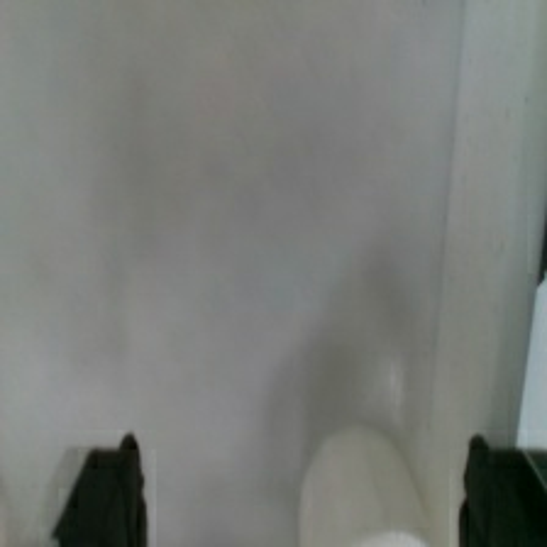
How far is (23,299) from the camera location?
100 millimetres

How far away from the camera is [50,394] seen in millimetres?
104

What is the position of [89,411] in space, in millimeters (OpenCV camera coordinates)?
(-51, 22, 106)

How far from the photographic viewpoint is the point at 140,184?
0.097m

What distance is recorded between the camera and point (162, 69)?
3.66 inches

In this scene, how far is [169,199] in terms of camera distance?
9.8 centimetres

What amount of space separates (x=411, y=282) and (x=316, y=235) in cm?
2.7

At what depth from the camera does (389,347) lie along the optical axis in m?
0.105

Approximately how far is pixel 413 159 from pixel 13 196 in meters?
0.100

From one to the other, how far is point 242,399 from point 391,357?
4.1 cm

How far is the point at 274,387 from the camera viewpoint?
0.106 m

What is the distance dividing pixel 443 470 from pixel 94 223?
102mm

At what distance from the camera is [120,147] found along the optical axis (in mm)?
95

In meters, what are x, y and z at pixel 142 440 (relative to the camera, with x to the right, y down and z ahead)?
(-0.037, 0.027, 0.107)

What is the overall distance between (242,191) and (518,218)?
72 millimetres

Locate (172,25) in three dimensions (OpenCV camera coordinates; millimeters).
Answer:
(-25, -32, 91)

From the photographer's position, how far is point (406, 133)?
0.097 m

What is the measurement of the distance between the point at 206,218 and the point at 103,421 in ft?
0.142
